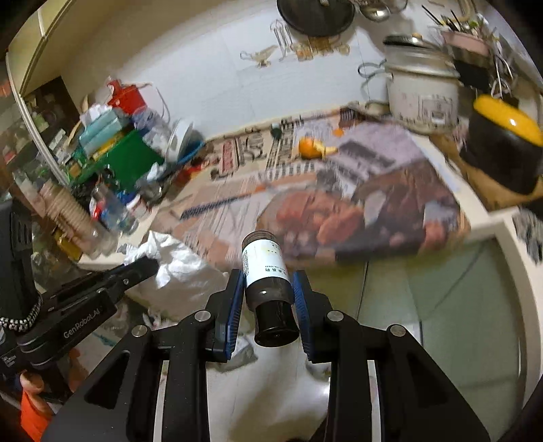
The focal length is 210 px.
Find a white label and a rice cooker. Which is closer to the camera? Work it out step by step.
White label: pixel (263, 258), depth ~ 12.2 cm
Rice cooker: pixel (419, 111), depth ~ 38.0 cm
Depths: 12.2 < 38.0
Closer: white label
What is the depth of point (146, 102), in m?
0.662
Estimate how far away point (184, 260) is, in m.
0.162
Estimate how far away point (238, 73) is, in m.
0.580
